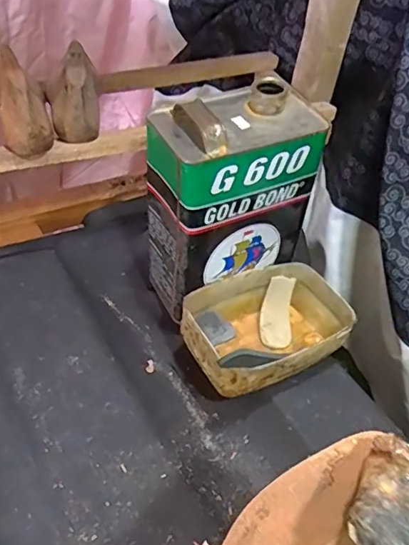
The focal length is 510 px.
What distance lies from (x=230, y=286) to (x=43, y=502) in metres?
0.311

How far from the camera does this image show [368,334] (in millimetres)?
876

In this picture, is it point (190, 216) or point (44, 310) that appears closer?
point (190, 216)

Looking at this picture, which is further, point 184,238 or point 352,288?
point 352,288

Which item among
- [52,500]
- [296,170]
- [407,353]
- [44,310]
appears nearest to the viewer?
[52,500]

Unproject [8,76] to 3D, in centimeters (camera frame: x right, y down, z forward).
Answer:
(-20.9, -20.6, 54.1)

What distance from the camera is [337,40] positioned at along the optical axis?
2.369 ft

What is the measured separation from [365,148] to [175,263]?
34.8 cm

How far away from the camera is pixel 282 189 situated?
1.797 feet

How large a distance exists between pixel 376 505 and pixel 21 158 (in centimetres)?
49.8

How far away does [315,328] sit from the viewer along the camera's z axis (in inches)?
25.09

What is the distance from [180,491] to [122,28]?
2.846ft

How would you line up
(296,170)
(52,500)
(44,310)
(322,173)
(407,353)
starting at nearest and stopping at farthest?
(52,500) < (296,170) < (44,310) < (407,353) < (322,173)

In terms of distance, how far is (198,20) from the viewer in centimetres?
89.5

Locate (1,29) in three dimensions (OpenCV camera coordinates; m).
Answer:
(-0.332, -0.391, 0.835)

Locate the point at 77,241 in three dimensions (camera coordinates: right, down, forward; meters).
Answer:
(-0.184, -0.044, 0.725)

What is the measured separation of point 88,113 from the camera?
576 mm

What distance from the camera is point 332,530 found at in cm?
25.0

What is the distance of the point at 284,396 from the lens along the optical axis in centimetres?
57.7

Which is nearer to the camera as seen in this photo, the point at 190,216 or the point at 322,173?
the point at 190,216

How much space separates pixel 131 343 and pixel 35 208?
28.0cm

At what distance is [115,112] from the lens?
1093 mm

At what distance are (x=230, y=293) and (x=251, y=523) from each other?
379 millimetres
